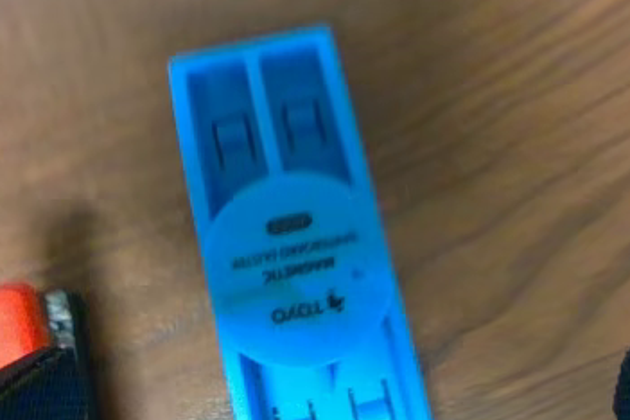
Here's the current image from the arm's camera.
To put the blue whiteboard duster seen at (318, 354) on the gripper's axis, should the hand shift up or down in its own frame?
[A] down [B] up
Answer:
A
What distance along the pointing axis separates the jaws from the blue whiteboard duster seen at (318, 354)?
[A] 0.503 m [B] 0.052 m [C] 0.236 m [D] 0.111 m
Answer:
B
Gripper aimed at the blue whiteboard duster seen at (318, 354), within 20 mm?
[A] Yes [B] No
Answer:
B
